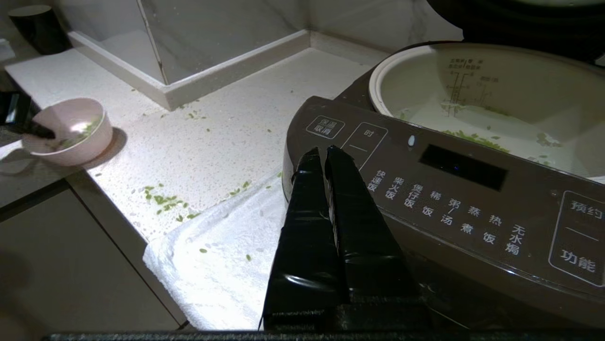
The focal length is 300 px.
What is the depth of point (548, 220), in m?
0.138
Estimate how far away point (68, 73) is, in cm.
69.8
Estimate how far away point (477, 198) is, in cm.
15.1
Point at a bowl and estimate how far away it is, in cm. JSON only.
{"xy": [71, 128], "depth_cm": 53.0}
